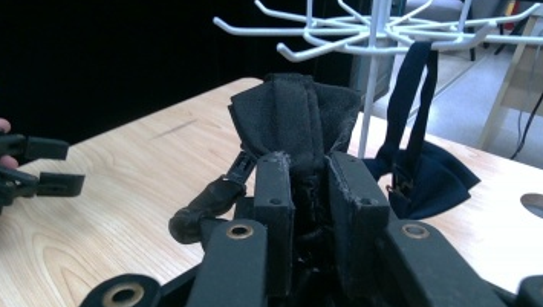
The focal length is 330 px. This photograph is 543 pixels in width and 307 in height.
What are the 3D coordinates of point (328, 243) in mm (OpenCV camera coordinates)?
(16, 26, 93)

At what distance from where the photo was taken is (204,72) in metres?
1.400

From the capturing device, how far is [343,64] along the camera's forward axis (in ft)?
5.199

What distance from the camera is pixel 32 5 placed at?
846 millimetres

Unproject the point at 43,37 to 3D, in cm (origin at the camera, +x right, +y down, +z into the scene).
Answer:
(-59.1, -30.2, 88.3)

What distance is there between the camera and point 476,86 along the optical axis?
7.657 feet

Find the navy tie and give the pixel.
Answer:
(418,170)

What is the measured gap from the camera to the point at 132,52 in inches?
43.19

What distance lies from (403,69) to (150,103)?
117.9cm

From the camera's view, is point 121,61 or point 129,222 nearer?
point 129,222

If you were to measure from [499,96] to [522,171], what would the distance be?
1.107m

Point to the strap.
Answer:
[205,205]

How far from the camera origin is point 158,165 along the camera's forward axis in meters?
0.443

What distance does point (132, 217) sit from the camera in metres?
0.362

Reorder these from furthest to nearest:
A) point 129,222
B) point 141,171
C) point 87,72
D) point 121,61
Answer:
point 121,61 → point 87,72 → point 141,171 → point 129,222

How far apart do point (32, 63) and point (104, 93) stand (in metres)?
0.211

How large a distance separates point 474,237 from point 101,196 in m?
0.414

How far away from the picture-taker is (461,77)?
2493 mm

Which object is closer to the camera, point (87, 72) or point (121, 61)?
point (87, 72)
